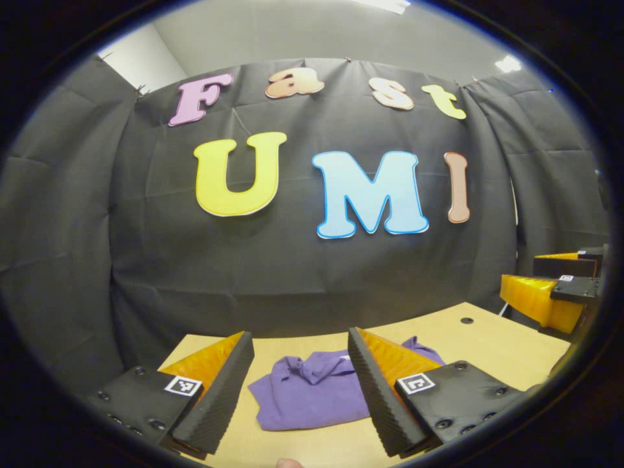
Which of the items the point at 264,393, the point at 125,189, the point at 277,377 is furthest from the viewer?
the point at 125,189

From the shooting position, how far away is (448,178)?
0.672 meters

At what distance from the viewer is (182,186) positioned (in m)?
0.667

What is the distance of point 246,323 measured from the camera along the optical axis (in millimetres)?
651

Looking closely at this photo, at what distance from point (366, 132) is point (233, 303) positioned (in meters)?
0.876

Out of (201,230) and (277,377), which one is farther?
(201,230)

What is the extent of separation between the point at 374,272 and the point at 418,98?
948mm

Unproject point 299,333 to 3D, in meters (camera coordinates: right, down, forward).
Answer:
(-0.041, 0.404, 0.662)

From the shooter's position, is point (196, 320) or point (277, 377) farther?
point (196, 320)

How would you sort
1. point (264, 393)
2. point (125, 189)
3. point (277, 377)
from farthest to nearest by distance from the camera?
point (125, 189) > point (277, 377) > point (264, 393)

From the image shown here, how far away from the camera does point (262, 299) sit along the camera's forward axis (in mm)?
648

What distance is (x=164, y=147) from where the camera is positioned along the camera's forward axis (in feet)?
2.234

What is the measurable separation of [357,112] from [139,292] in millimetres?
1271

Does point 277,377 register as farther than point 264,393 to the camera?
Yes

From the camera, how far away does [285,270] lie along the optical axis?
65.4 cm

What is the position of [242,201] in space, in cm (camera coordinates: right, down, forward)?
(-23.8, -12.6, 67.5)

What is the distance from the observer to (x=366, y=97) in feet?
2.367

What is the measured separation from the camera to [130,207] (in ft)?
2.094

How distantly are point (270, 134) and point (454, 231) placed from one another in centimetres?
83.9

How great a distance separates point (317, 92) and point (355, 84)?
8.12 inches

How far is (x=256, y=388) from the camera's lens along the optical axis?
0.344m

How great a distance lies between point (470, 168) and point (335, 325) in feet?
3.056

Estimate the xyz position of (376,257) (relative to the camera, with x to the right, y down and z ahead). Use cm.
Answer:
(21.1, 8.8, 65.6)
